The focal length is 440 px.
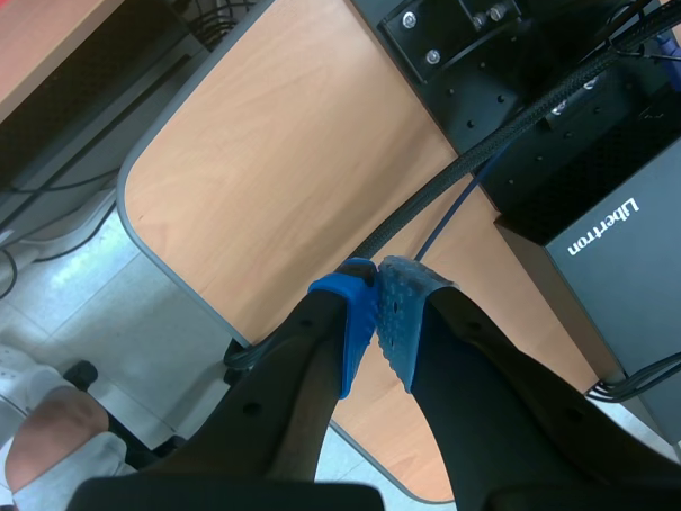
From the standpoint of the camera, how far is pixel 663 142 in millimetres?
311

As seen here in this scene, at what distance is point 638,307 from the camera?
337 mm

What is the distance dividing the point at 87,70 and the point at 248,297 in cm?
28.9

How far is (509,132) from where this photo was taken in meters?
0.312

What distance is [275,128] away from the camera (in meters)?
0.334

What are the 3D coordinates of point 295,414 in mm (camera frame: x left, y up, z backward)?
(7, -24, -67)

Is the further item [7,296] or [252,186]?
[7,296]

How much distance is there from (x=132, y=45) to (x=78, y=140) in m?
0.134

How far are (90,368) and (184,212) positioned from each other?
969mm

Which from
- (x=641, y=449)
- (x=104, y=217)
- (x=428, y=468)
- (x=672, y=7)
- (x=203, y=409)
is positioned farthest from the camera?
(x=203, y=409)

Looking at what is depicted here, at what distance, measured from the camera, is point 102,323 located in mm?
1098

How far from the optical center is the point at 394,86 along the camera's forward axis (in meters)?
0.338

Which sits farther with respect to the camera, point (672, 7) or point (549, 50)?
point (549, 50)

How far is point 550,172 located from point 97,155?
55.5 cm

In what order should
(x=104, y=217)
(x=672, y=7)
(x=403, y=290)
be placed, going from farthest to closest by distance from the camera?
(x=104, y=217) > (x=672, y=7) > (x=403, y=290)

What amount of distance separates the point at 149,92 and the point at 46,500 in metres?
0.565

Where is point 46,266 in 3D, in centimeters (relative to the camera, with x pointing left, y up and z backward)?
(69.7, -2.5, -103.5)

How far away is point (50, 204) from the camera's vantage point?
0.658 metres

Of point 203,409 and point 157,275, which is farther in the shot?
point 203,409

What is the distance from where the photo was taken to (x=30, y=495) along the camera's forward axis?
0.586 meters

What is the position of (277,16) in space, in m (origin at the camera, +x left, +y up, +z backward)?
(0.045, 0.169, -0.312)

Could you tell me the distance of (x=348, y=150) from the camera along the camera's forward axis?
0.346 m

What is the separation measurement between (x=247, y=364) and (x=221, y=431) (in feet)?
1.099
